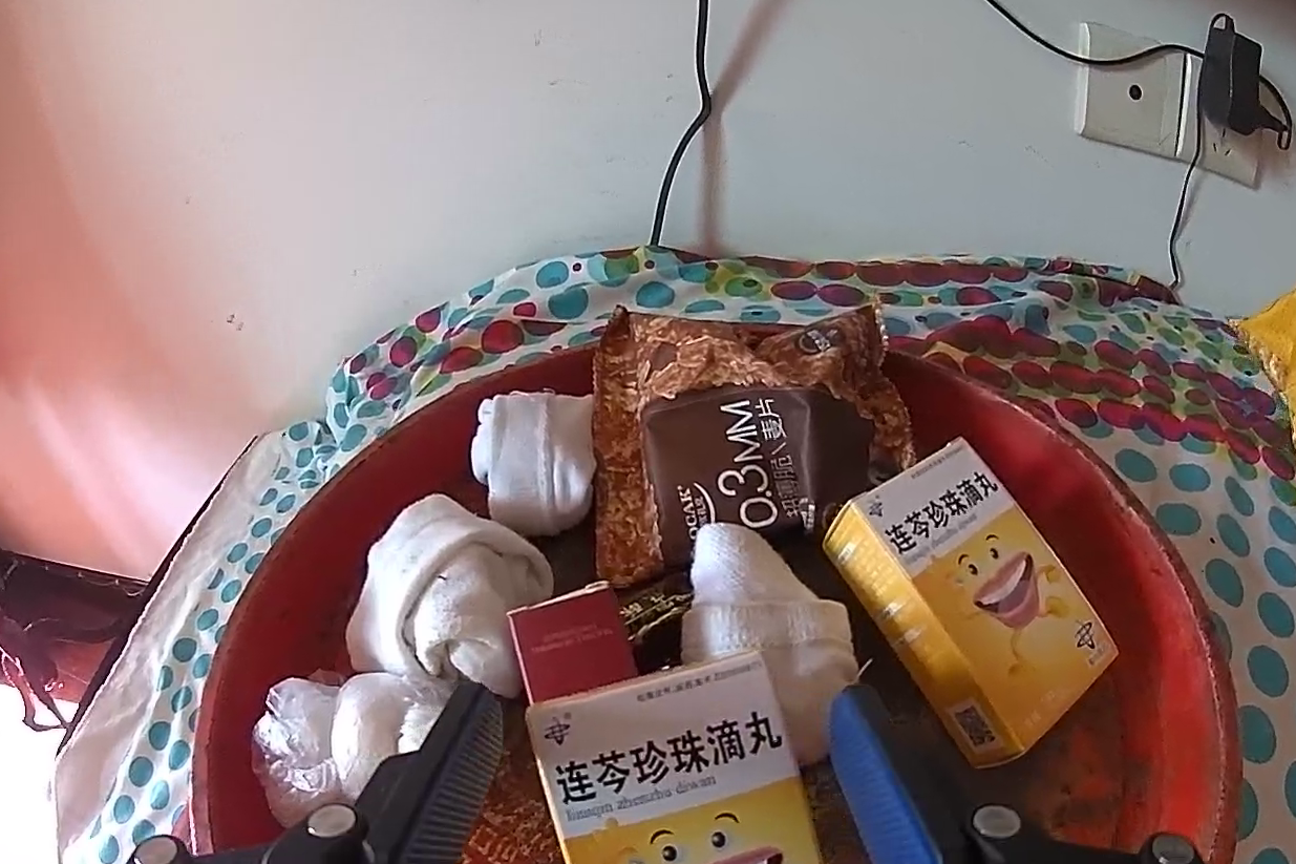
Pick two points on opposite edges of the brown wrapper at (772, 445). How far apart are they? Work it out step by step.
Actual size ≈ 12.0 cm
Edge pixels: (595, 448), (911, 443)
Size in the image = sqrt((911 - 595)^2 + (448 - 443)^2) = 316 px
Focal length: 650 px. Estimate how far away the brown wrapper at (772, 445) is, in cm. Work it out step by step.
Depth = focal length * actual size / size in the image = 650 * 12.0 / 316 = 24.7 cm
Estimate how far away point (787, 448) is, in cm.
21.9
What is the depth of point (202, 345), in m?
0.557
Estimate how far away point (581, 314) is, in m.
0.388
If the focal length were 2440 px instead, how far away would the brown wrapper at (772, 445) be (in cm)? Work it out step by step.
Depth = focal length * actual size / size in the image = 2440 * 12.0 / 316 = 92.7 cm
